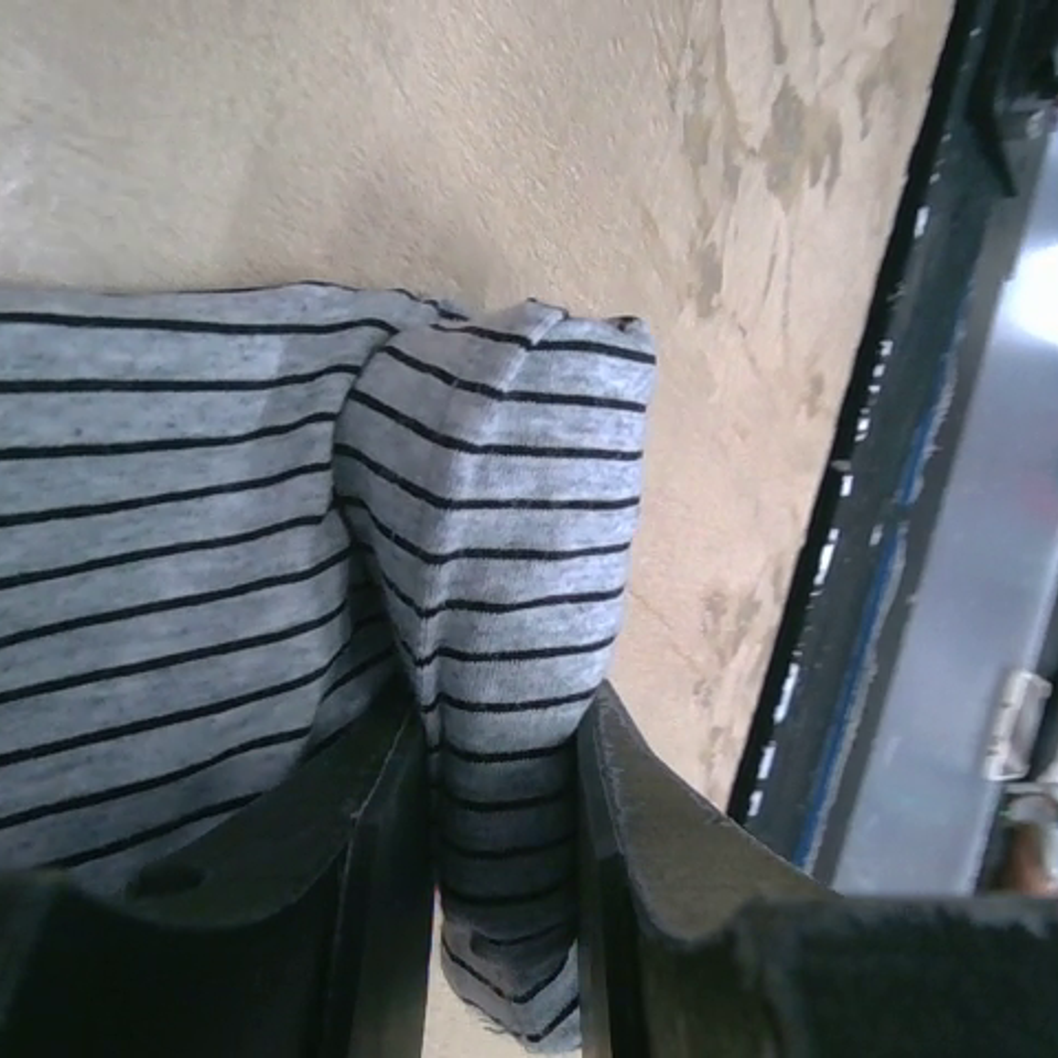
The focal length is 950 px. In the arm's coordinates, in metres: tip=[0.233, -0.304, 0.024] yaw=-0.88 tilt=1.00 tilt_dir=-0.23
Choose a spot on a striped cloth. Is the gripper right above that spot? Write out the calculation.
Striped cloth: pixel (47, 541)
Spot straight below the gripper: (449, 667)
Error right in the picture: about -0.060 m
Error up in the picture: about 0.037 m
Picture right, in the arm's axes = (cos(yaw), sin(yaw)) = (cos(-0.88), sin(-0.88)) = (0.637, -0.771)
Picture up, in the arm's axes = (-sin(yaw), cos(yaw)) = (0.771, 0.637)
Move = error right * picture right + error up * picture up = -0.060 * (0.637, -0.771) + 0.037 * (0.771, 0.637) = (-0.010, 0.070) m
Target = tip + move = (0.233, -0.304) + (-0.010, 0.070) = (0.223, -0.234) m
Distance to move = sqrt((-0.010)^2 + 0.070^2) = 0.071 m
Lined up (within 0.02 m)? 0.071 >= 0.02, so no
